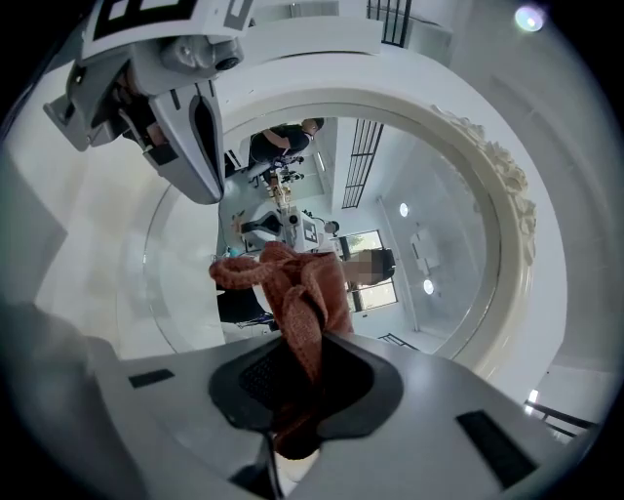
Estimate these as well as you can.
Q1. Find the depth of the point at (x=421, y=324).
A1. About 184.5 in

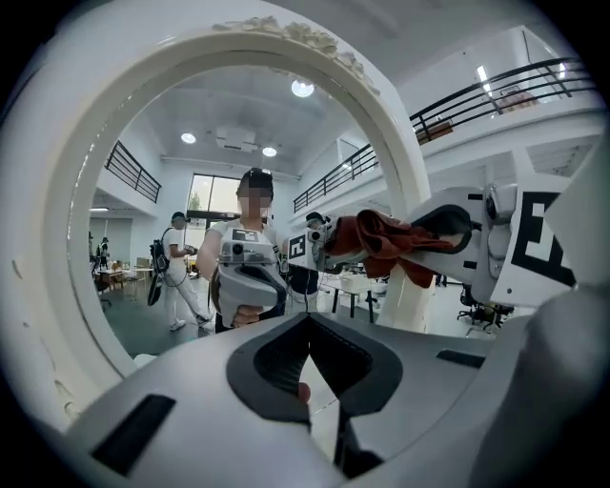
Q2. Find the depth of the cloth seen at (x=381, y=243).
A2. About 5.1 in

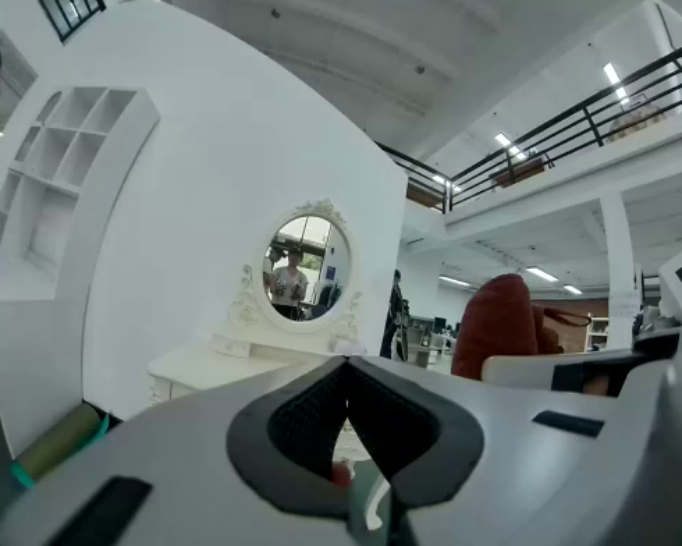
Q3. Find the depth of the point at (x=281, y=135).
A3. About 36.5 in

